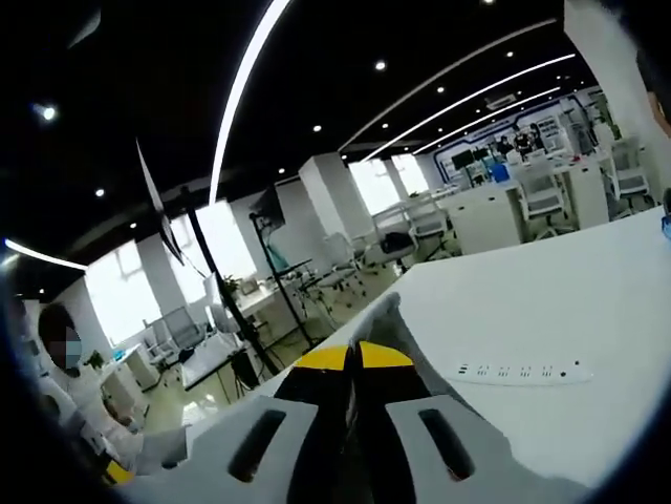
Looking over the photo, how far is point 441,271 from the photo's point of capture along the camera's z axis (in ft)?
2.77

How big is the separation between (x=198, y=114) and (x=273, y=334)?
10.329ft

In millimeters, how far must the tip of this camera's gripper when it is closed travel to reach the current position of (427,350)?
413

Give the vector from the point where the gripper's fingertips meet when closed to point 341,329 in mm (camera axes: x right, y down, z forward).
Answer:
(-33, 246, 637)

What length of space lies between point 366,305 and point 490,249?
1.74 metres

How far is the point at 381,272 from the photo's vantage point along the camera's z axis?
12.949 feet

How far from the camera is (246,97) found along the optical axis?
7.067ft

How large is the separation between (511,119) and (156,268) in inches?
369.12

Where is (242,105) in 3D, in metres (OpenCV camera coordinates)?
(-1.375, -1.839, 2.261)

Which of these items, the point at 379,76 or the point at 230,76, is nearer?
the point at 230,76

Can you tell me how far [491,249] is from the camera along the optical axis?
7.373 ft

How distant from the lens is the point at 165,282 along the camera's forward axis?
338.7 centimetres

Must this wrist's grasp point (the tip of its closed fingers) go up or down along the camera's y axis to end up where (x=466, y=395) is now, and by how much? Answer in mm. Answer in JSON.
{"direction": "down", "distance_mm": 200}

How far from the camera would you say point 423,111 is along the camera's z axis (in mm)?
4257

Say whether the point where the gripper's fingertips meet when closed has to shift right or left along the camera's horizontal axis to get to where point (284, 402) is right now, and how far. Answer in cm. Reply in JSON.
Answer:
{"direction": "left", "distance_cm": 3.2}

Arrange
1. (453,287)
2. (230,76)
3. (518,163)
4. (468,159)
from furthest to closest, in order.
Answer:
1. (468,159)
2. (518,163)
3. (230,76)
4. (453,287)

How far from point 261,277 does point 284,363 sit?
9.285 feet

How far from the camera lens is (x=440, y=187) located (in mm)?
5508

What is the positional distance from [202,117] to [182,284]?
3275 mm

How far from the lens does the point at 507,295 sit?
467mm

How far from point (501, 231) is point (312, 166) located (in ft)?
12.20

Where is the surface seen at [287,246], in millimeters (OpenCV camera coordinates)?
(-1333, 12, 4868)

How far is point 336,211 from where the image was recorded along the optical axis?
440.6 centimetres

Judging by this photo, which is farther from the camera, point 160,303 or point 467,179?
point 467,179

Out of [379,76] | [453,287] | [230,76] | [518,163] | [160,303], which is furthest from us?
[160,303]

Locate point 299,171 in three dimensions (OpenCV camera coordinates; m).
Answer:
(-1.102, -1.698, 4.837)

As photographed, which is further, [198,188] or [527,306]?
[198,188]
